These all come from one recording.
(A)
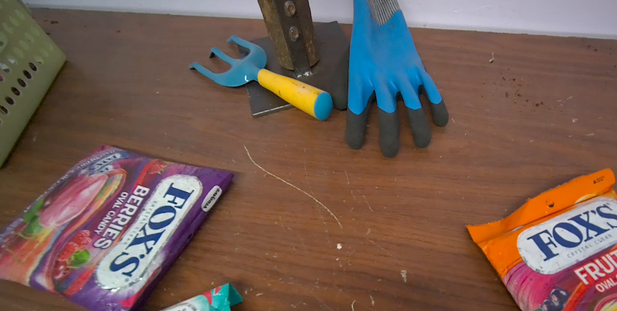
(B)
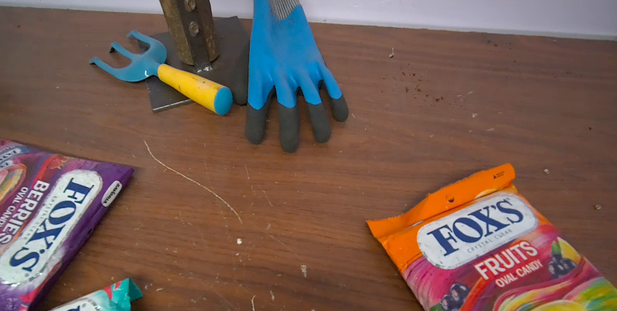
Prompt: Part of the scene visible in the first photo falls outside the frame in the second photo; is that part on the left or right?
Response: left

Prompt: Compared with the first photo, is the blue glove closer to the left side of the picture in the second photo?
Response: yes

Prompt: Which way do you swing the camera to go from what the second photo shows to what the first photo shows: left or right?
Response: left

